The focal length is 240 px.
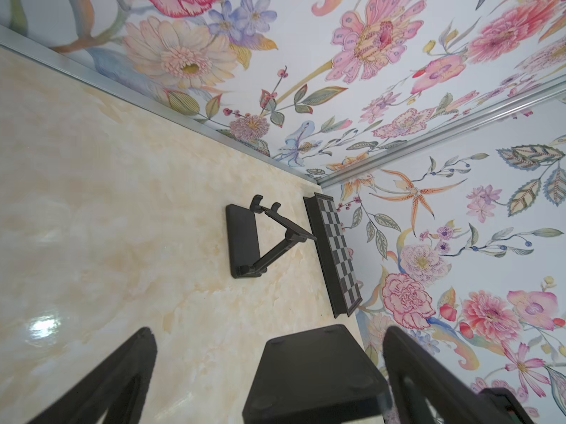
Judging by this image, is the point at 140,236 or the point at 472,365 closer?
the point at 140,236

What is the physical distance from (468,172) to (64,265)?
0.891 m

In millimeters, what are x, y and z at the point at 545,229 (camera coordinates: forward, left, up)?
(625, -647, -40)

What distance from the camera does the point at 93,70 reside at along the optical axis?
0.906ft

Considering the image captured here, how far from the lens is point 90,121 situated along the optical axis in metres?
0.246

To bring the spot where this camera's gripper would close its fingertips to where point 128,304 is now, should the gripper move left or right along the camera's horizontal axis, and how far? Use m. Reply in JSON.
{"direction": "left", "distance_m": 0.150}

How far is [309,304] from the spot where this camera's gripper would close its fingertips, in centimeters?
47.5

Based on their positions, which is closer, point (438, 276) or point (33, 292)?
point (33, 292)

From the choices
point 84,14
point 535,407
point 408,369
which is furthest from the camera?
point 535,407

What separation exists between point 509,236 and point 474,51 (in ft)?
1.528

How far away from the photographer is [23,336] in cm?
16.7

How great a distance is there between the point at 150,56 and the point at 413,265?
811 mm

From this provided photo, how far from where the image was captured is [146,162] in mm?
292

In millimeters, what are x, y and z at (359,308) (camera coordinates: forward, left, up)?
(829, -255, -306)

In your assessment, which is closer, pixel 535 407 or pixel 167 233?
pixel 167 233

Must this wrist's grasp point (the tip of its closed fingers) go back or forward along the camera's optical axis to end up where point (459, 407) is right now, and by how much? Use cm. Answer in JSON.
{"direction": "back", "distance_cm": 3.3}

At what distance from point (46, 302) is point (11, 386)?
0.051 m

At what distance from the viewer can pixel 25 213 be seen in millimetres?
184

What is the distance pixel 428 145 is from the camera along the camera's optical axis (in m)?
0.751

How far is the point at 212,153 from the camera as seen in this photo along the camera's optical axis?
40.5 centimetres

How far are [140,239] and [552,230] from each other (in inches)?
35.10

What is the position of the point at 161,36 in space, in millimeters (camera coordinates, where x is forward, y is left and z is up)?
(268, 144, 193)

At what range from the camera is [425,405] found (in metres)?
0.084

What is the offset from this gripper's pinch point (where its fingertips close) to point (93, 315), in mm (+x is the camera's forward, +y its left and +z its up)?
(110, 165, -38)

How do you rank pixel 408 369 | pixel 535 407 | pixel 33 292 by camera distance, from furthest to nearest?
pixel 535 407
pixel 33 292
pixel 408 369

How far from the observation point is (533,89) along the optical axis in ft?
2.068
